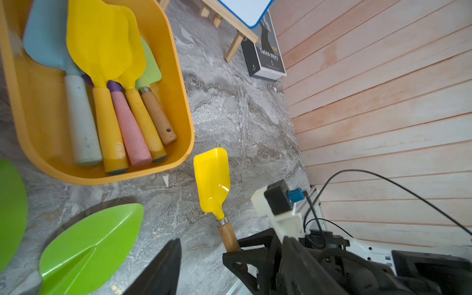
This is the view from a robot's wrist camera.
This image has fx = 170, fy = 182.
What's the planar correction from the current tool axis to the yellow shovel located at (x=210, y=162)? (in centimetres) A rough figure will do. left 3 centimetres, down 4 centimetres
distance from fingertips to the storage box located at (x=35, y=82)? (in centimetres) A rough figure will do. 26 centimetres
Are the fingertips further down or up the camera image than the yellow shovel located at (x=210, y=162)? down
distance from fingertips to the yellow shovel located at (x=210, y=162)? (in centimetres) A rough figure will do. 16 centimetres
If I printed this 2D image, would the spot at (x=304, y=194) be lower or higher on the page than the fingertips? higher
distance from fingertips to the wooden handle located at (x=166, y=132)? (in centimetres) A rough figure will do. 19 centimetres
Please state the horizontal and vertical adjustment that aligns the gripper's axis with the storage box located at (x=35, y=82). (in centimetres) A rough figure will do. left 22 centimetres, up 7 centimetres
